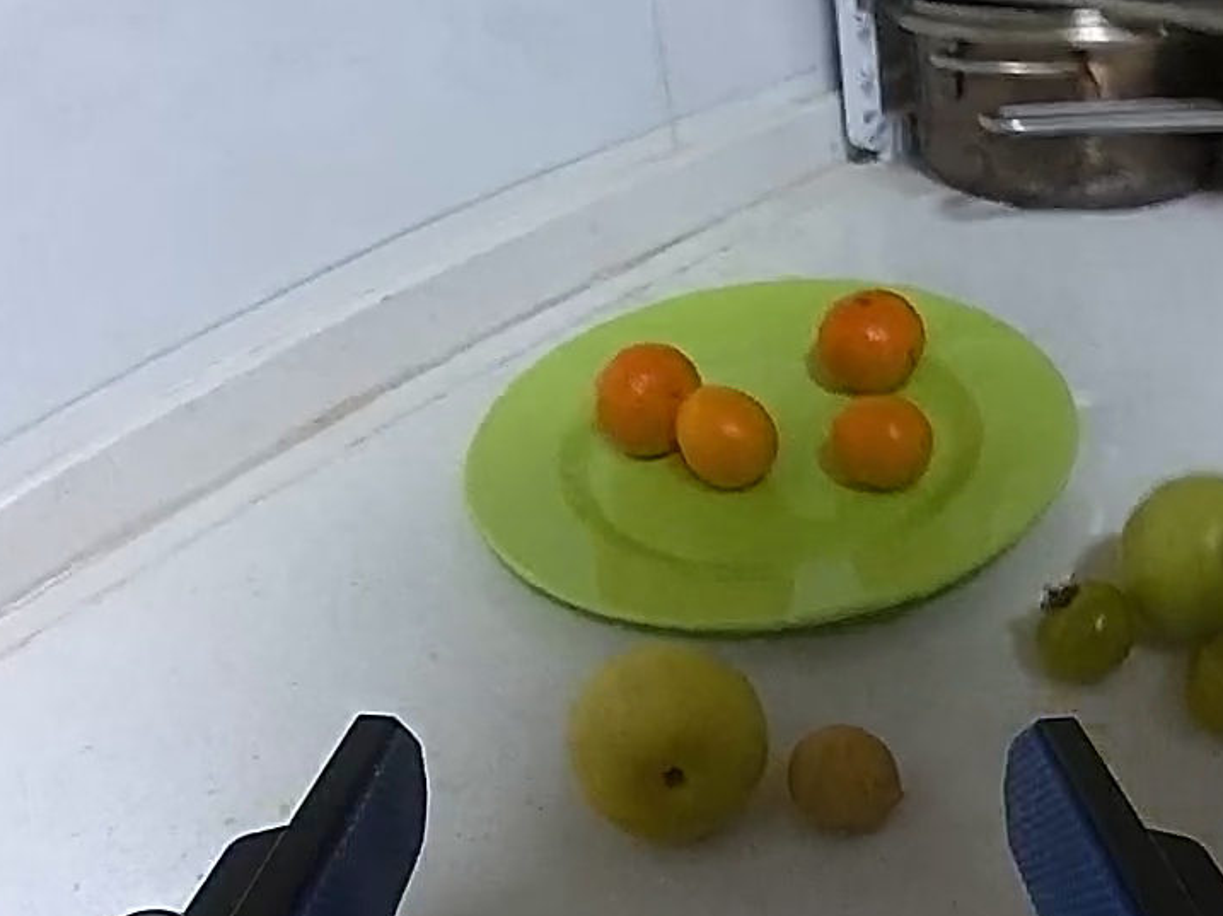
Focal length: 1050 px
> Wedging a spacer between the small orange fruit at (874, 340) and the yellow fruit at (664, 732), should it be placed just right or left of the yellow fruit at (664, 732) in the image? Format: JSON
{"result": "right"}
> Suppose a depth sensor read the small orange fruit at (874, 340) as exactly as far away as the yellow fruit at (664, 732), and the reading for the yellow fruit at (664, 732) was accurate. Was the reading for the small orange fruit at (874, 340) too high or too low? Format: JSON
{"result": "too low"}
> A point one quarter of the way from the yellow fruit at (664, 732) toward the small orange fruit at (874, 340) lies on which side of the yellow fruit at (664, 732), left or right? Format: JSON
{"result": "right"}
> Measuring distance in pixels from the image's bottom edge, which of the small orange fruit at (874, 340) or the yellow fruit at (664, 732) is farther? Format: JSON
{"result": "the small orange fruit"}
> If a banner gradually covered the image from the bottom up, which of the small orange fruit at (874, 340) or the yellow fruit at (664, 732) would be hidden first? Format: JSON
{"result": "the yellow fruit"}
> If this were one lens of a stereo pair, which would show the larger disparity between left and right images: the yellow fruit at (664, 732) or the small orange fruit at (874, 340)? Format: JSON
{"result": "the yellow fruit"}
